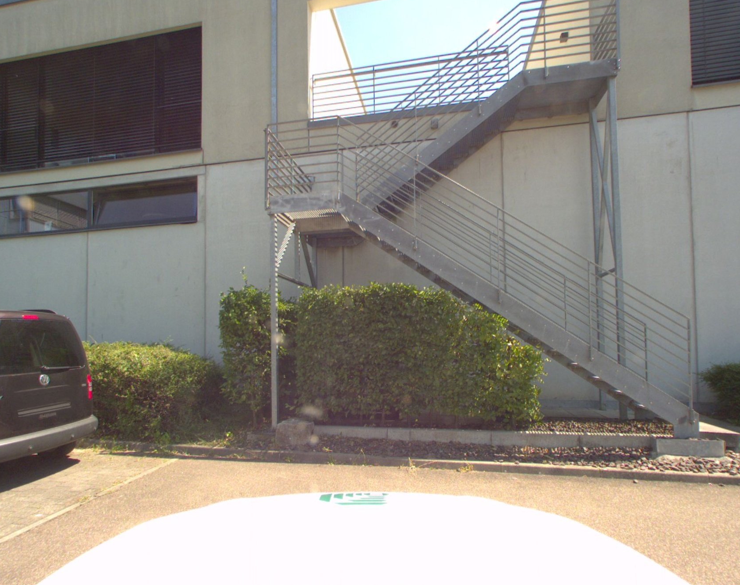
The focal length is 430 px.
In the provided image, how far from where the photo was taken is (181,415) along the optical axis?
6087 millimetres

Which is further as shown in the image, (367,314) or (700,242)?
(700,242)

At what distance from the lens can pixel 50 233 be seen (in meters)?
9.34

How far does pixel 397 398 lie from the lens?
570 centimetres

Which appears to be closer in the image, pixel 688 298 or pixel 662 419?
pixel 662 419

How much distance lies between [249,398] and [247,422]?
0.45 m

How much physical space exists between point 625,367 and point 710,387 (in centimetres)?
182

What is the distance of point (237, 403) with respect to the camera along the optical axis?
659 centimetres

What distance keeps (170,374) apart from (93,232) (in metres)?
5.17

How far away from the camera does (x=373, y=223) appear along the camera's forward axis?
19.0 feet

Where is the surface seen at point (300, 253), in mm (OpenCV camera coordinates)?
(-1192, -633, 7207)

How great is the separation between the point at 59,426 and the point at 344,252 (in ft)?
17.3

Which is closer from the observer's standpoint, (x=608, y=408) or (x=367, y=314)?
(x=367, y=314)

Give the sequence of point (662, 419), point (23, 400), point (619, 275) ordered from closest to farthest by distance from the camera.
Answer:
point (23, 400) → point (662, 419) → point (619, 275)

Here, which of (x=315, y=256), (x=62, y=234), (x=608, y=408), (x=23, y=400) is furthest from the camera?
(x=62, y=234)

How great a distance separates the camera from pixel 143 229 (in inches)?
354

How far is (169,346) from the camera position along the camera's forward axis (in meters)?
6.94

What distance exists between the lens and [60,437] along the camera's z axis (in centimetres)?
439

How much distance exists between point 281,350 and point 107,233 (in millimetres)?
5566

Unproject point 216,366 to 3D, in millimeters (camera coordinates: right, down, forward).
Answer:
(-2716, 1279, 7310)

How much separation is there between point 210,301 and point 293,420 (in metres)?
3.96

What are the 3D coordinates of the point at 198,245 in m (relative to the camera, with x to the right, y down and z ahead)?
(-3.55, -0.94, 8.71)

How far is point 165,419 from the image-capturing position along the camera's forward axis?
5.75m
